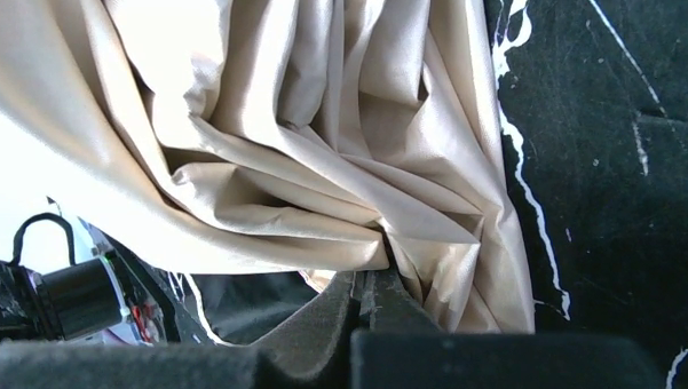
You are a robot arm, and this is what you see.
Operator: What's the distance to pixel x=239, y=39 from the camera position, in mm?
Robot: 117
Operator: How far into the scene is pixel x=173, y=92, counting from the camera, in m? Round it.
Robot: 0.12
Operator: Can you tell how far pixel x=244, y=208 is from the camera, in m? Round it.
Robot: 0.13
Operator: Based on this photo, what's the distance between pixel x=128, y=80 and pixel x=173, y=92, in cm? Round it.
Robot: 2
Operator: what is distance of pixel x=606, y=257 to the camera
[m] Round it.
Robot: 0.09
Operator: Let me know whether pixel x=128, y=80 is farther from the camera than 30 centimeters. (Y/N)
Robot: N
